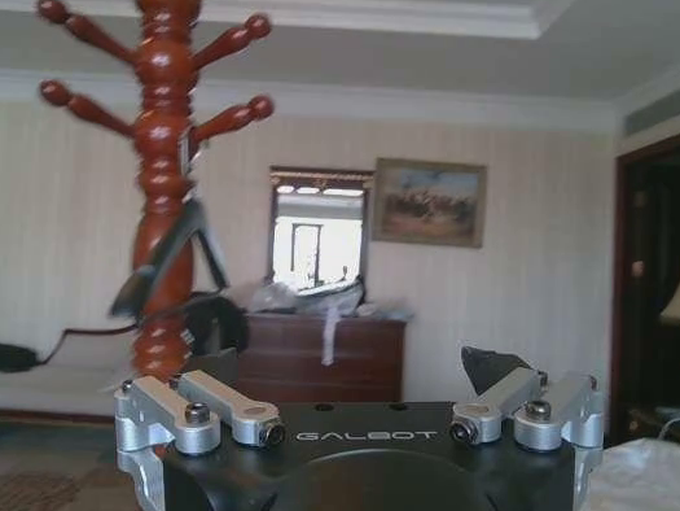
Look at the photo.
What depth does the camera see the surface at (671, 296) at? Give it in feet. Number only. 11.9
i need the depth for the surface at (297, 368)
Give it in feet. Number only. 10.6
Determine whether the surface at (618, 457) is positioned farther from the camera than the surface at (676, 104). no
